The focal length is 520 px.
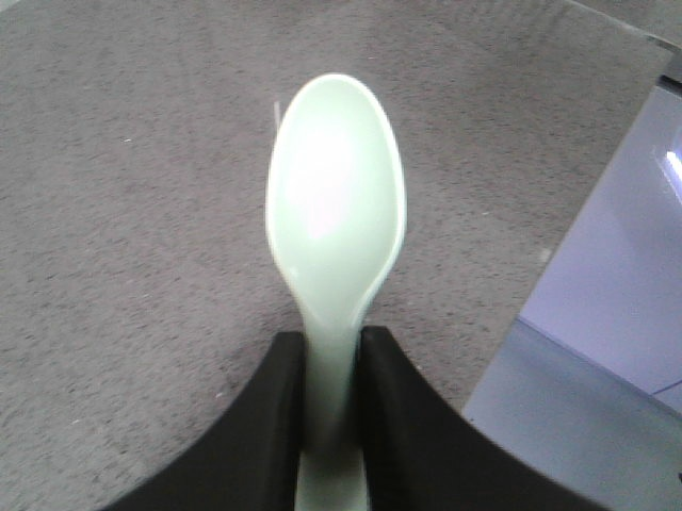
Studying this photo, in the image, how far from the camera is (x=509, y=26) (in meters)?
0.613

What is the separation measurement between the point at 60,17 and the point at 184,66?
0.164m

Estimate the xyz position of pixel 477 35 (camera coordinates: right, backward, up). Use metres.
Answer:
(0.174, -0.602, 0.225)

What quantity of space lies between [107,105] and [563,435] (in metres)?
1.161

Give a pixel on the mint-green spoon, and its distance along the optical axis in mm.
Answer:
[336,202], 125 mm

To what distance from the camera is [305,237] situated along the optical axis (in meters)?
0.125

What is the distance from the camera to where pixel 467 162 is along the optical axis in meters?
0.500

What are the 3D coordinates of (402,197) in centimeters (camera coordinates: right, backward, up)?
(1.8, -12.1, 0.8)

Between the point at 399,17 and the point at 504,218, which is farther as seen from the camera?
the point at 399,17

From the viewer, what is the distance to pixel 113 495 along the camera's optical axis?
1.104ft

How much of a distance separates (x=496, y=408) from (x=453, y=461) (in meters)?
1.255

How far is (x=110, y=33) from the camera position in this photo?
22.61 inches

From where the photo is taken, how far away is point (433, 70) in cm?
56.7

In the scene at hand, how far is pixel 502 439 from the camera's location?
46.27 inches

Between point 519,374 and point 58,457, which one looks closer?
point 58,457

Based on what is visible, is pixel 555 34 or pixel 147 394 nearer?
pixel 147 394

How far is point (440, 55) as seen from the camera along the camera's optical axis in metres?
0.581

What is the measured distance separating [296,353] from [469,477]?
4.4 cm
